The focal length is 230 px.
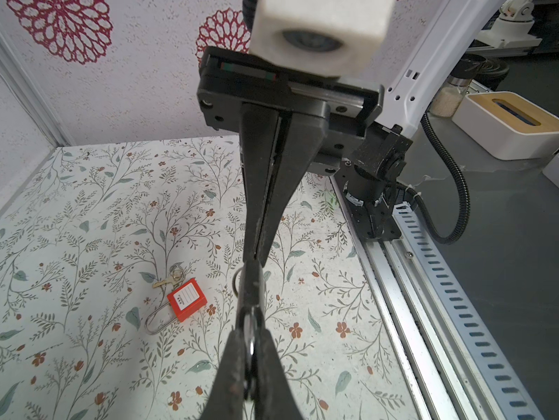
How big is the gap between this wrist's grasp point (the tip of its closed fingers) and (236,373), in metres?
0.026

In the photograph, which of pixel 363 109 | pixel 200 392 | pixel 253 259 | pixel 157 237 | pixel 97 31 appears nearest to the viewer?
pixel 253 259

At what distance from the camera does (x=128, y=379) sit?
276 millimetres

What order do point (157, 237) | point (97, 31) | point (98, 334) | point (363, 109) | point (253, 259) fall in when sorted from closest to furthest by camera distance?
point (253, 259), point (363, 109), point (98, 334), point (157, 237), point (97, 31)

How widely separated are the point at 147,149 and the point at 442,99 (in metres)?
0.787

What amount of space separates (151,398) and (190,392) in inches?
1.82

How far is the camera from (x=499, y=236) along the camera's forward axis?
0.449 metres

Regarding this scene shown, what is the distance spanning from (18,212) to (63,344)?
13.27 inches

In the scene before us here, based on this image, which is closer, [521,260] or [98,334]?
[98,334]

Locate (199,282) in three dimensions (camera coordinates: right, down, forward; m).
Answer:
(-0.129, 0.108, 0.363)

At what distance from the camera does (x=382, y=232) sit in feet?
1.393

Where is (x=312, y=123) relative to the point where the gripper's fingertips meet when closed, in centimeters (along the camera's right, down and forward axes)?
(2.9, -9.0, 2.6)

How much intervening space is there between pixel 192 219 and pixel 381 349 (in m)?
0.355

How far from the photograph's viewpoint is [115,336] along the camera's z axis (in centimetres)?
30.4

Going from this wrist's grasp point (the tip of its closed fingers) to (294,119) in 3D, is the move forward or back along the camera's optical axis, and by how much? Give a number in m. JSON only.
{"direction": "forward", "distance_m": 0.025}

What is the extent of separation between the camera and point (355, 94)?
133mm

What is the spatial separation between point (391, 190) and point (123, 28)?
2.186 ft

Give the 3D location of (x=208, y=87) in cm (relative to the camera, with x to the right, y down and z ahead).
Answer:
(-3.7, -6.0, 11.8)

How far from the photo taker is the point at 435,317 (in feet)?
1.159

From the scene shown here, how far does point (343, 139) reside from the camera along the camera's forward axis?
15.1 centimetres

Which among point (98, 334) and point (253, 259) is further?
point (98, 334)

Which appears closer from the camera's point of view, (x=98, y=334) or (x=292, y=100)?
(x=292, y=100)

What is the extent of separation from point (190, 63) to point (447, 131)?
667 millimetres

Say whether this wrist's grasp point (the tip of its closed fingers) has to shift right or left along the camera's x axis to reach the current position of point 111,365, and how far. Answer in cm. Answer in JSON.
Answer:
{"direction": "left", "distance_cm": 20.6}

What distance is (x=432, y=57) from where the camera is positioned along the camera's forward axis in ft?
1.085

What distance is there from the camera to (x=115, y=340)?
0.990 feet

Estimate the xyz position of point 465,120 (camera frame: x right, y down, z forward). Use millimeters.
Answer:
(453, -207, 644)
